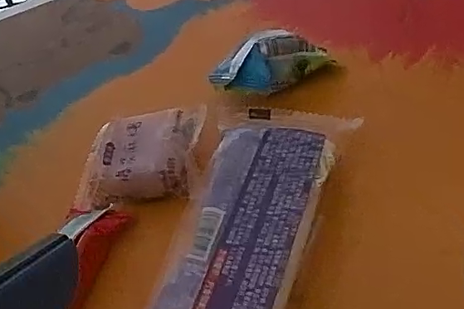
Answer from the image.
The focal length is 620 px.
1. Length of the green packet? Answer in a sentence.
Physically, the green packet is about 49 millimeters in length.
